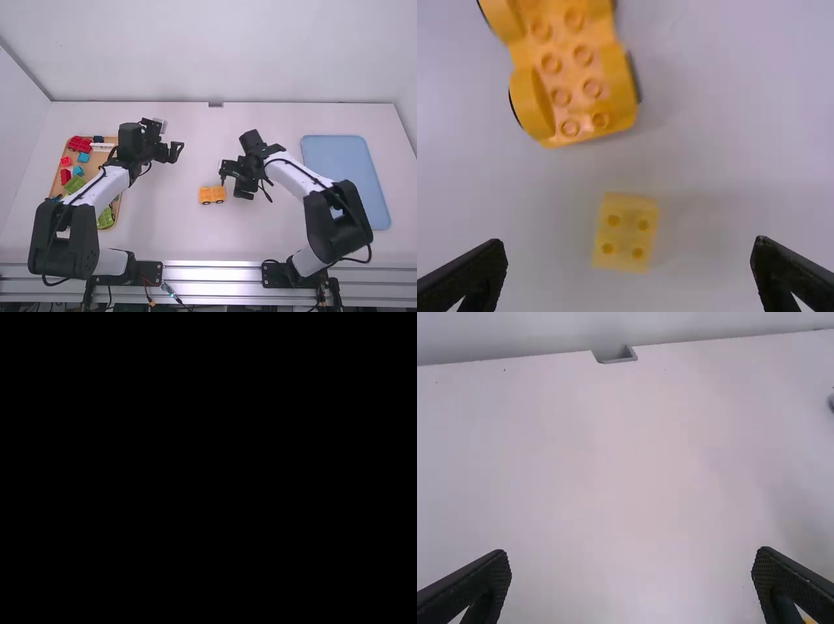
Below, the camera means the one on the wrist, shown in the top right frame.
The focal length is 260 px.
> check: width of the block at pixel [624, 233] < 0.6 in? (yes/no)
no
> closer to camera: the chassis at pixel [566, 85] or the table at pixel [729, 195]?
the chassis
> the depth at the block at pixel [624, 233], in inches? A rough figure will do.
6 in
